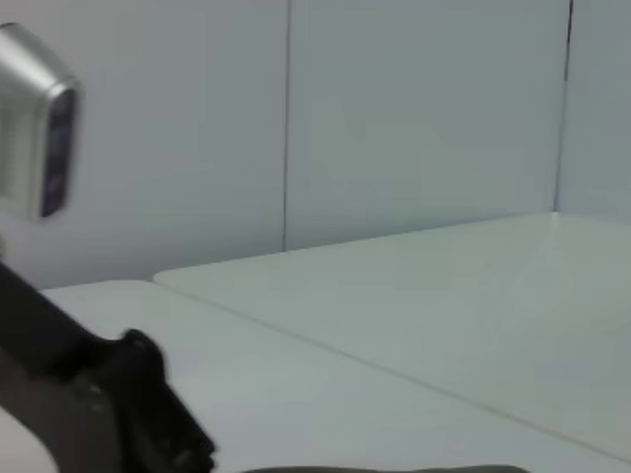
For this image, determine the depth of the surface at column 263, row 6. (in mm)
Approximately 1021mm.
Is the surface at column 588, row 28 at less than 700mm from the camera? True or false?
False.
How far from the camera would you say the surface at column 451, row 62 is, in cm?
Approximately 117.0cm.
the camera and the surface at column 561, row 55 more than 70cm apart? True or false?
True.
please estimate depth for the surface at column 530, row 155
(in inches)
Approximately 50.1in.
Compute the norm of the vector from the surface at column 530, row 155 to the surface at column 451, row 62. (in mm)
Approximately 177mm.
